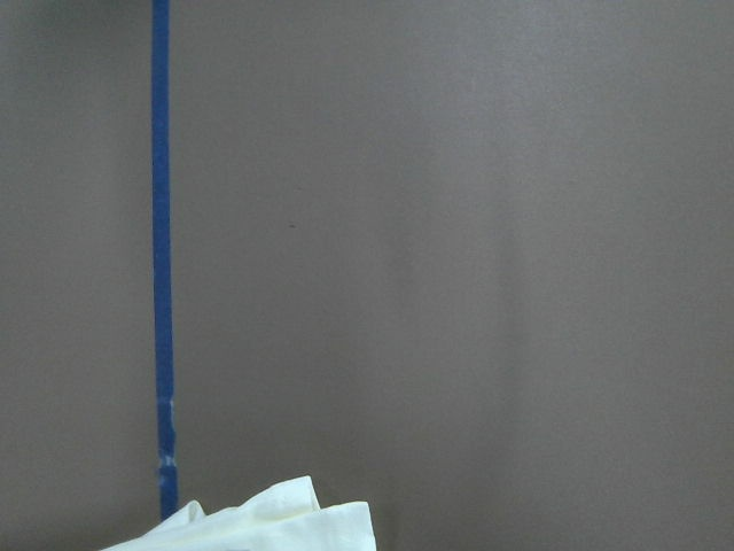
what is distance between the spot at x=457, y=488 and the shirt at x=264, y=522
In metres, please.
I get 0.102m.

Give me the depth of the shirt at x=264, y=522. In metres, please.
0.278m, roughly.

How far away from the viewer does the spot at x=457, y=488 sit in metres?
I'd estimate 0.277m.

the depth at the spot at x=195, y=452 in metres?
Estimated at 0.288m.

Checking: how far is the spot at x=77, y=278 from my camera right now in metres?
It's 0.300m away.

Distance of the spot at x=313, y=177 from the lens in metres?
I'd estimate 0.293m.

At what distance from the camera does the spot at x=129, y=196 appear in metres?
0.300m.

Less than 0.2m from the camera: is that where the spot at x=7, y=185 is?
no

